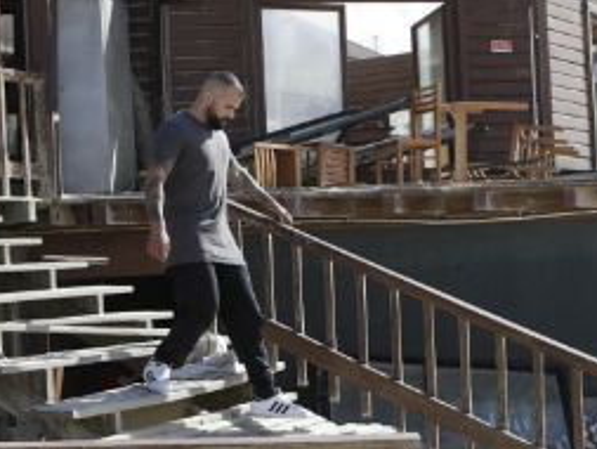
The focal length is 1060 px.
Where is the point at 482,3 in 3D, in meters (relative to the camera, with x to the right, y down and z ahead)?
(2.07, -2.49, 12.03)

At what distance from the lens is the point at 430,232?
9908 mm

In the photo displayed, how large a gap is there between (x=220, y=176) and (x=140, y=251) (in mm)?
3720

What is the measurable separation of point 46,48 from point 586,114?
6.71 meters

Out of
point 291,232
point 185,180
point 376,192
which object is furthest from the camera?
point 376,192

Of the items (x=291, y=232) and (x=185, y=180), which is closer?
(x=185, y=180)

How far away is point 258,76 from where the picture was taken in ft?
38.1

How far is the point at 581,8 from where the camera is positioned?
12.8 metres

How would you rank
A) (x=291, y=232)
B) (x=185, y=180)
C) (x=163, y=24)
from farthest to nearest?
(x=163, y=24) > (x=291, y=232) > (x=185, y=180)

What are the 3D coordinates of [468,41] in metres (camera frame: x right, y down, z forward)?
(1.90, -2.05, 11.95)

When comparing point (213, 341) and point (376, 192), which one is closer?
point (213, 341)

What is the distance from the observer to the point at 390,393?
5886mm

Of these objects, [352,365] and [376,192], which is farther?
[376,192]

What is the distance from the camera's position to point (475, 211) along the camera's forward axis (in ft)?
29.6

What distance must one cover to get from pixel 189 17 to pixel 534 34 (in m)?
3.89

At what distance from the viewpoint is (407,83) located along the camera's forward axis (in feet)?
48.6

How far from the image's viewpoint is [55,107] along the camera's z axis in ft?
29.2

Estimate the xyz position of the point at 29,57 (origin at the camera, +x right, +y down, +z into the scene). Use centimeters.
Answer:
(-235, -145, 924)

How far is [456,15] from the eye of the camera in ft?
39.3

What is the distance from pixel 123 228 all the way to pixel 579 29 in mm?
6586

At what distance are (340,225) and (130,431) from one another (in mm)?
4708

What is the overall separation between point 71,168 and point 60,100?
699mm

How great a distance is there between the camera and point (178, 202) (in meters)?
5.23
